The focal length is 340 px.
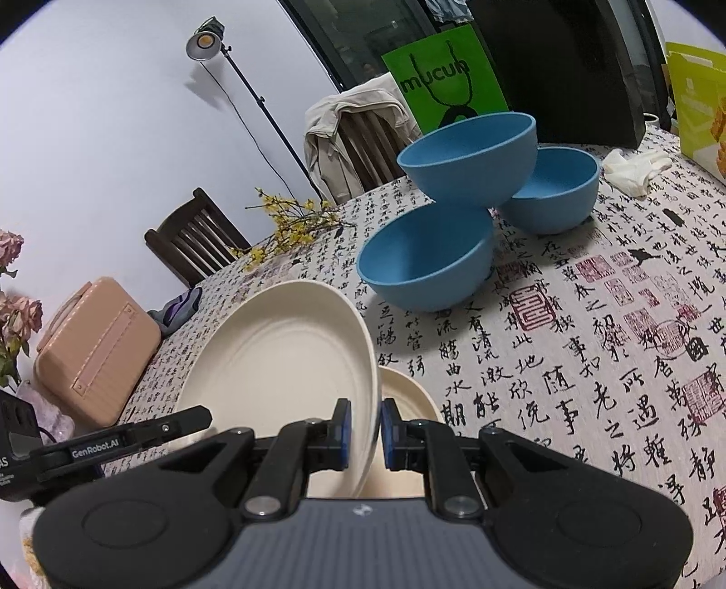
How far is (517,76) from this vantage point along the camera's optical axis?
458 mm

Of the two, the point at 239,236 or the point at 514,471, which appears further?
the point at 239,236

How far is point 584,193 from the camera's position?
273 millimetres

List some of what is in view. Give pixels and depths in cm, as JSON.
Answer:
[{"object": "tablecloth", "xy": [590, 363], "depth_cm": 22.7}, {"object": "cream plate", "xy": [282, 363], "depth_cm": 20.9}]

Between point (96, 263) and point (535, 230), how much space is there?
108.2 cm

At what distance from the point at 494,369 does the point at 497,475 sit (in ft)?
0.72

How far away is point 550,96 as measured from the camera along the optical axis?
0.44m

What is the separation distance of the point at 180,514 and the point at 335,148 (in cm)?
137.0

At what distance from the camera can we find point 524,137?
0.764ft

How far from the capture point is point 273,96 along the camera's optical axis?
4.925ft

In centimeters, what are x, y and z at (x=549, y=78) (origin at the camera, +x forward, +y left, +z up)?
(41.1, -33.3, 44.9)

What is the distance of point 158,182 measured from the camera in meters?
1.05

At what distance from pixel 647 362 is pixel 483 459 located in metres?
0.22

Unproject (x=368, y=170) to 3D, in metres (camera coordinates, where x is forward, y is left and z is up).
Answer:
(1.289, -0.019, 0.648)

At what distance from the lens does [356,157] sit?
125.3 centimetres

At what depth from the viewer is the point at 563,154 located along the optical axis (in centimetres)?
34.0

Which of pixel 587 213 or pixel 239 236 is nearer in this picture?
pixel 587 213
